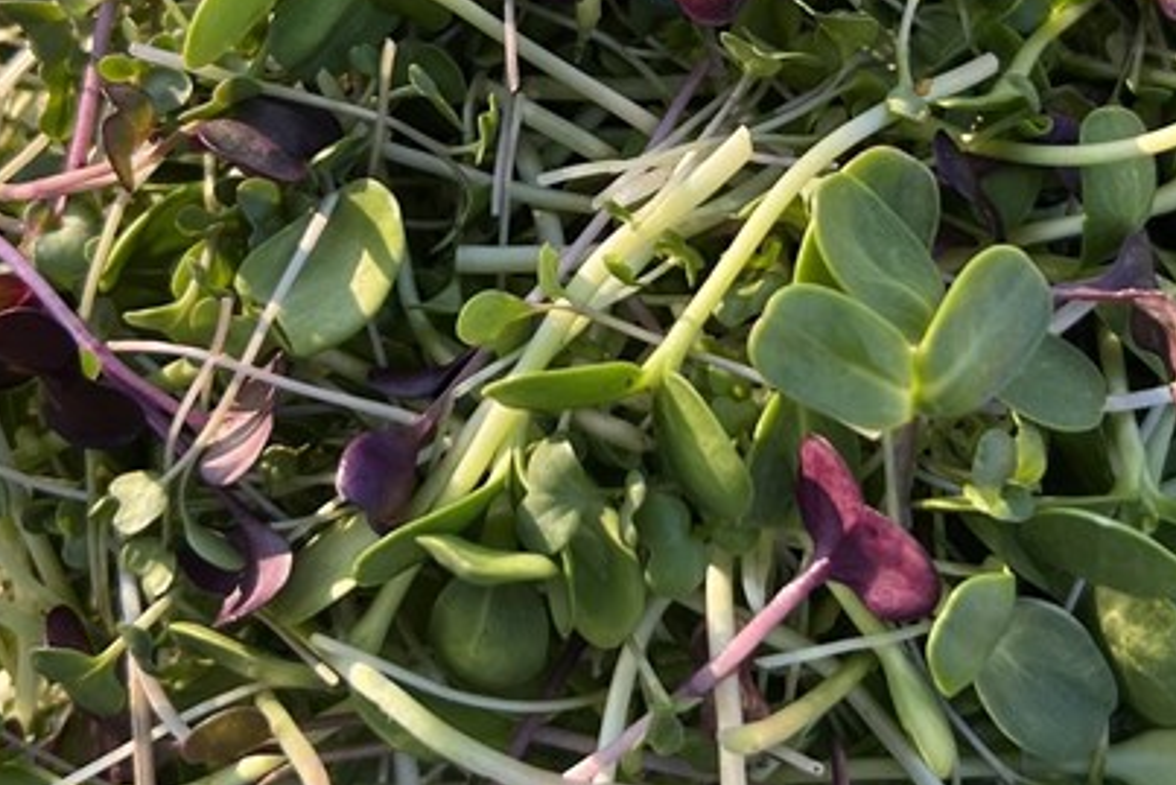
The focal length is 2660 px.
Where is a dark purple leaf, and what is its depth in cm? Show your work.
Location: (862, 538)
Endpoints: (801, 447), (920, 614)
Size in pixels = √((920 - 801)² + (614 - 447)²) = 205 px
True size ≈ 1.7 cm
Depth = focal length · true size / size in pixels = 2660 · 1.7 / 205 = 22.1 cm
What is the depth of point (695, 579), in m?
0.230
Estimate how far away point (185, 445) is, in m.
0.241
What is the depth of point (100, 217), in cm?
24.9
